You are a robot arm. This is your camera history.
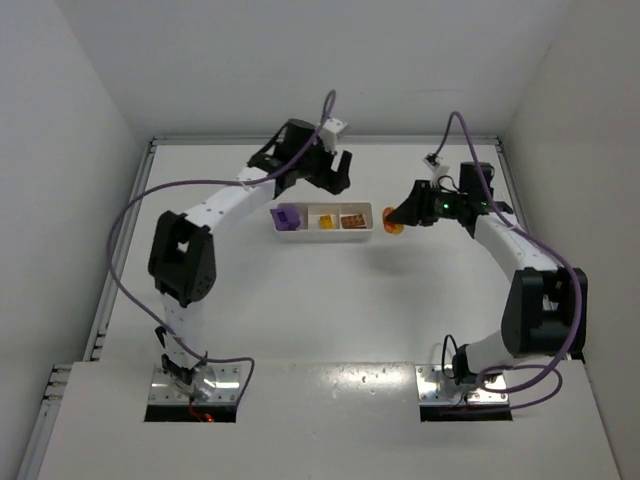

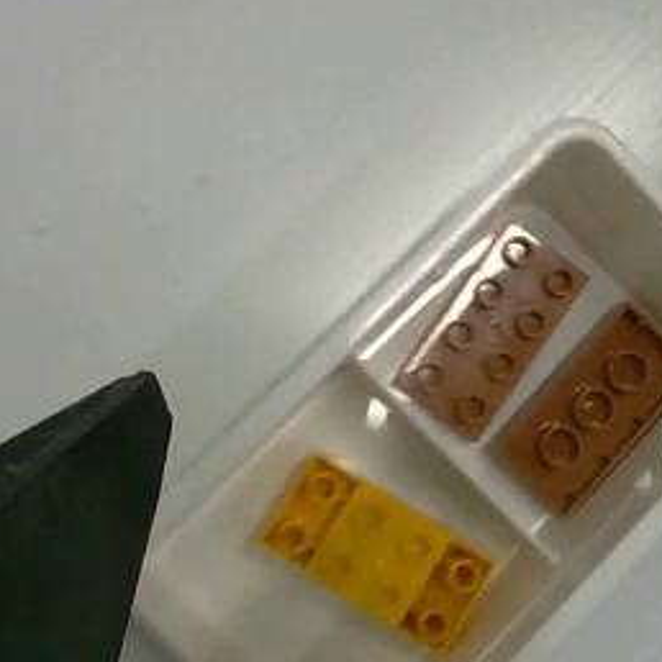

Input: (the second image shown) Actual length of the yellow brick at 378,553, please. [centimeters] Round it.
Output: 6
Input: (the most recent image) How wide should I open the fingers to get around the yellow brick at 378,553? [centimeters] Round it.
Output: 3
